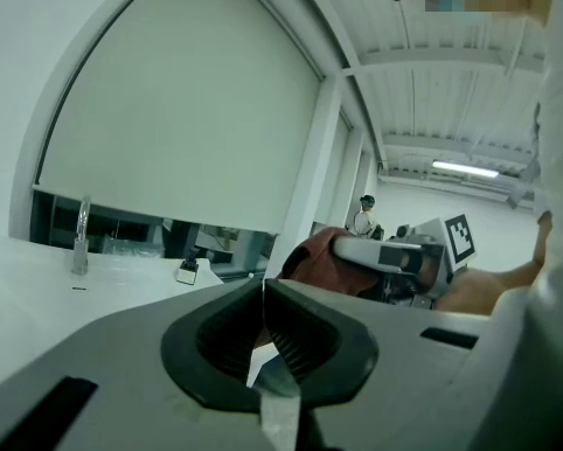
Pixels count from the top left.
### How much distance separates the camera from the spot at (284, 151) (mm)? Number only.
1266

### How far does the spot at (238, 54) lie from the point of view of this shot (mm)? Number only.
711

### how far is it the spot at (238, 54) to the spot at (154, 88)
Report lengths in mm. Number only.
561

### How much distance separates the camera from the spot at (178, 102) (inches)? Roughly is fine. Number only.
23

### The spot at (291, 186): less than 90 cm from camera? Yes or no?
No.

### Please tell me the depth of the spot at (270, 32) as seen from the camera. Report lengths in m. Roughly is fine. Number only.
0.80

